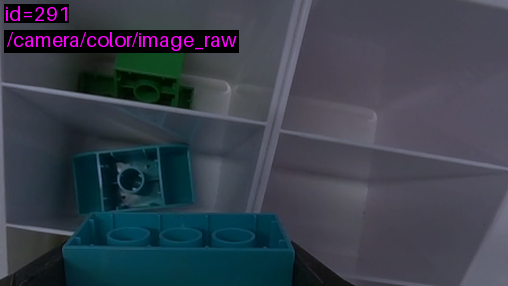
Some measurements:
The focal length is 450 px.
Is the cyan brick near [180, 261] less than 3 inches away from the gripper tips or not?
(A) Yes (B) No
A
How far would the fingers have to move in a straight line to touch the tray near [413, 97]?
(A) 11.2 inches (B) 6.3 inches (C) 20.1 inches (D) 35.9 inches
B
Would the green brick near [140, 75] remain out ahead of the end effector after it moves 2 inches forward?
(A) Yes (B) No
A
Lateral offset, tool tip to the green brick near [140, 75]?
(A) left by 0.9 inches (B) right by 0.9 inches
A
